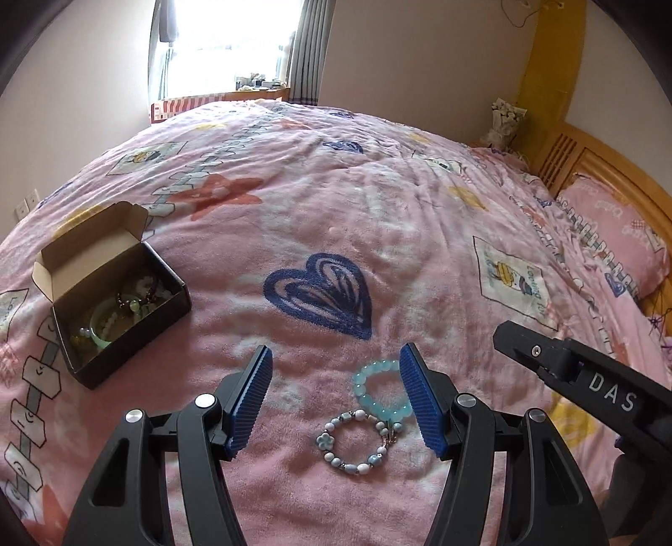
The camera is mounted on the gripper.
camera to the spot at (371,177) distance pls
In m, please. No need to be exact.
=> 0.53 metres
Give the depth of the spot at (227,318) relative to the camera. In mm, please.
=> 244 millimetres
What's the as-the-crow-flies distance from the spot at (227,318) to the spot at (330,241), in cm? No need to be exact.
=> 17 centimetres
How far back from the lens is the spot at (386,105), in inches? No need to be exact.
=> 58 inches
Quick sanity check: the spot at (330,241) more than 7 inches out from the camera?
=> Yes
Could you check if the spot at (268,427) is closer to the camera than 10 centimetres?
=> No
